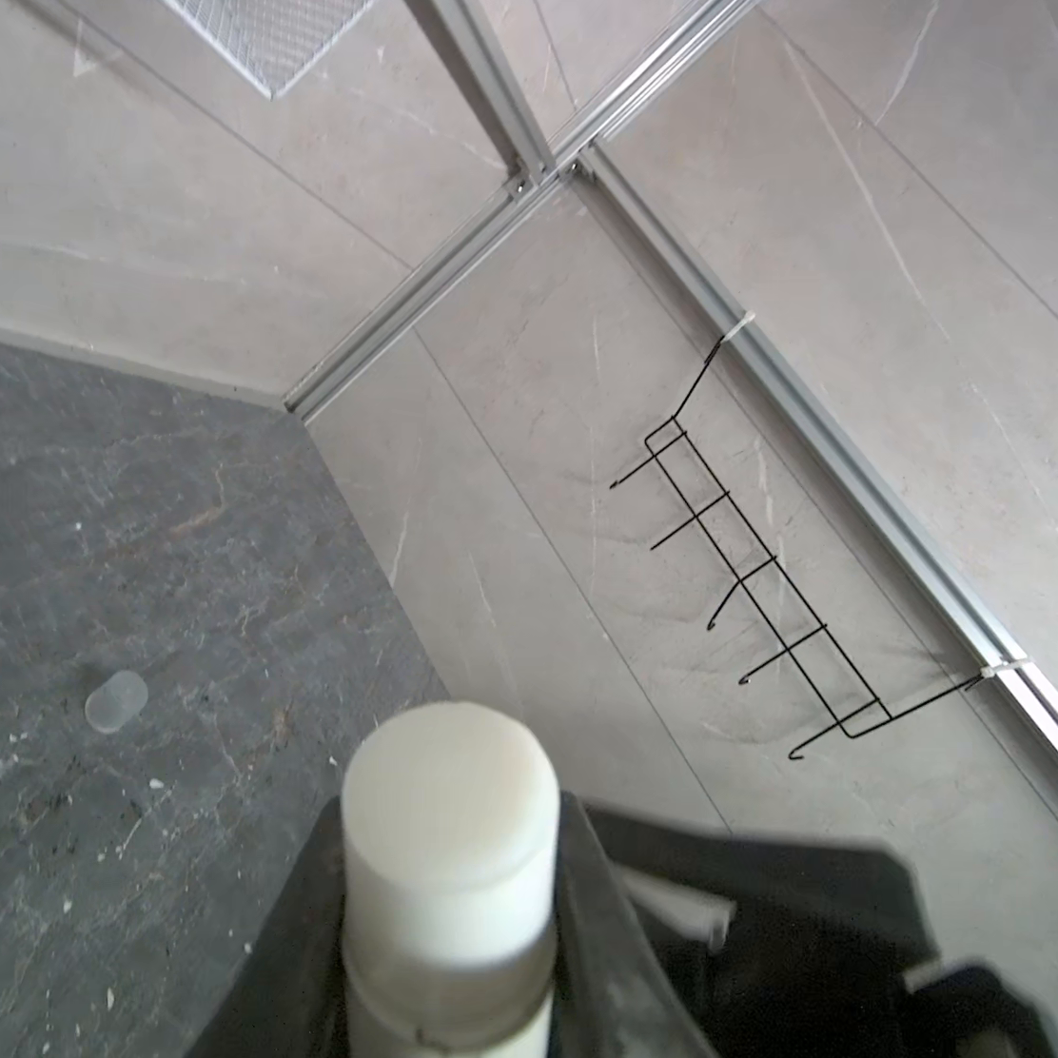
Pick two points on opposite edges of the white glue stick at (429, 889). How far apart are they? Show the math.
Actual size ≈ 2.1 cm
Endpoints: (344, 889), (554, 889)
Size in pixels = 554 - 344 = 210 px
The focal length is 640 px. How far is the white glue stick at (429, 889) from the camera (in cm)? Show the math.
Depth = focal length · actual size / size in pixels = 640 · 2.1 / 210 = 6.4 cm
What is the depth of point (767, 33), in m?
0.69
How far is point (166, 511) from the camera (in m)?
0.53
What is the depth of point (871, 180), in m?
0.64
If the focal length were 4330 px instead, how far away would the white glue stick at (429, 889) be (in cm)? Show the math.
Depth = focal length · actual size / size in pixels = 4330 · 2.1 / 210 = 43.3 cm
